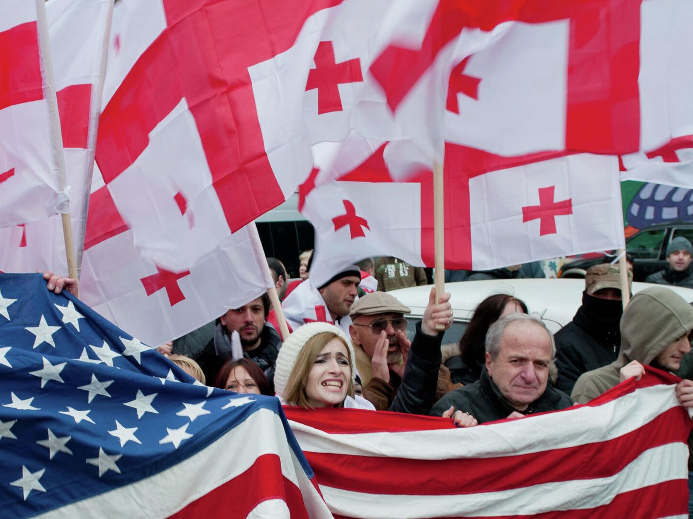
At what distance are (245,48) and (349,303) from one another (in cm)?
246

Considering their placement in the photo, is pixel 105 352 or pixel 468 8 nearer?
pixel 105 352

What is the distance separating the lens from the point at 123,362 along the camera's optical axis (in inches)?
130

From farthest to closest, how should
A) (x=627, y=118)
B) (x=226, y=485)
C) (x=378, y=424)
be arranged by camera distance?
(x=627, y=118)
(x=378, y=424)
(x=226, y=485)

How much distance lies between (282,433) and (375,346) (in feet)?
6.76

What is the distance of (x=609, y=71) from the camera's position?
4349mm

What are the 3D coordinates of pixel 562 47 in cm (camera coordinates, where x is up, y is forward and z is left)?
(97, 433, -99)

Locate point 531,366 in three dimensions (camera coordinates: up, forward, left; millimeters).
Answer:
(-425, 3740, -731)

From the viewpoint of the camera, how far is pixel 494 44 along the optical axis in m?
4.33

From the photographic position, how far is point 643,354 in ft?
13.3

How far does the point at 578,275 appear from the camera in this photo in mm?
8718

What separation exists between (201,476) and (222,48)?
1909 mm

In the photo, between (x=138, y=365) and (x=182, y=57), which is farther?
(x=182, y=57)

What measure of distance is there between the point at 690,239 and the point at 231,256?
28.1ft

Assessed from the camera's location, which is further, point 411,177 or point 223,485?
point 411,177

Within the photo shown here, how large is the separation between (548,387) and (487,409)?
0.93ft

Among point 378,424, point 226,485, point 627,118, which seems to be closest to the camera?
point 226,485

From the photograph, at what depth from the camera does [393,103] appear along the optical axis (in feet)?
13.7

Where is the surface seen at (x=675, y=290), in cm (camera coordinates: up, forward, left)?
(-21, 659, -228)

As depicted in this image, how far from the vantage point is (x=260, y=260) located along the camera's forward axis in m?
4.71

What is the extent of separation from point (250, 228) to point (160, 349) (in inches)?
47.3

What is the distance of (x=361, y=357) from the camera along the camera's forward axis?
17.1 ft

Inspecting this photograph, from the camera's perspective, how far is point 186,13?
13.2 ft
